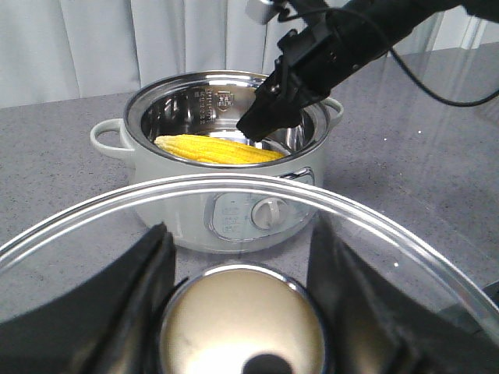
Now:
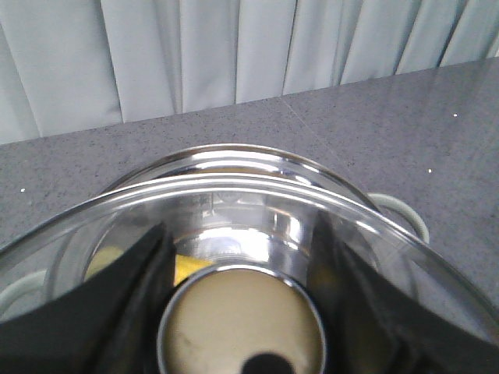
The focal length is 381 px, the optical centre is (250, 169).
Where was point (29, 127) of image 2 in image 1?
[73, 89]
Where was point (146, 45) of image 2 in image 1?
[160, 28]
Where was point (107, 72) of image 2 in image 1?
[131, 48]
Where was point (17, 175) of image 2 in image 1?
[68, 119]
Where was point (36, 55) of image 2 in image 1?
[83, 33]
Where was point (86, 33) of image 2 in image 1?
[119, 18]
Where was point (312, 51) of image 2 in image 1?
hidden
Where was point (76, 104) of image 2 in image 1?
[108, 72]
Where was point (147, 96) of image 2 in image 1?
[160, 69]
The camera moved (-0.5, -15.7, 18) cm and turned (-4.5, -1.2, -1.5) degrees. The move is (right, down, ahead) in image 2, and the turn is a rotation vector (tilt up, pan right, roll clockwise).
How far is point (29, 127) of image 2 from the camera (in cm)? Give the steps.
In image 1: (73, 89)
Lens distortion: small
Corrected for the turn = (73, 89) rotated by (4.5, 1.2, 1.5) degrees = (82, 53)
Shift in y = 53 − 127 = -74 px
Pixels from centre = 53 − 169 = -116 px
Depth = (focal length × move down − pixels from centre × move ahead) / shift = (381 × (-15.7) − (-116) × 18) / (-74) = (-5981.7 − (-2088)) / (-74) = -3893.7 / (-74) = 52.6 cm
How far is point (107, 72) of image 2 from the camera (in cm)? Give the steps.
In image 1: (131, 48)
Lens distortion: small
Corrected for the turn = (131, 48) rotated by (4.5, 1.2, 1.5) degrees = (140, 12)
Shift in y = 12 − 72 = -60 px
Pixels from centre = 12 − 169 = -157 px
Depth = (focal length × move down − pixels from centre × move ahead) / shift = (381 × (-15.7) − (-157) × 18) / (-60) = (-5981.7 − (-2826)) / (-60) = -3155.7 / (-60) = 52.6 cm
